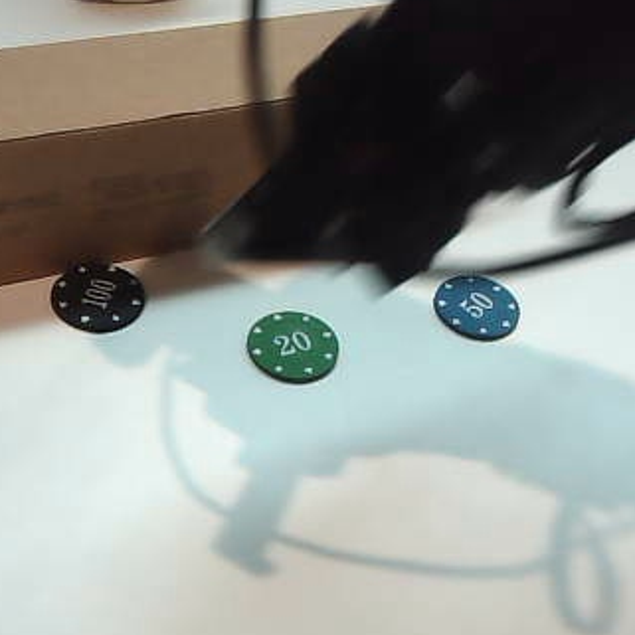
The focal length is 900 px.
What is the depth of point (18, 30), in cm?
50.2
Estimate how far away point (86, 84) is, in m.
0.359
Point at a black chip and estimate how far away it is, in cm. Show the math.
Position in the image: (97, 297)
Opposite edges: (52, 297), (145, 297)
Size in pixels = 145 - 52 = 93 px
Physical size ~ 3.8 cm
Depth = focal length * physical size / size in pixels = 900 * 3.8 / 93 = 36.8 cm
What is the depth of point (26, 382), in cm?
34.6
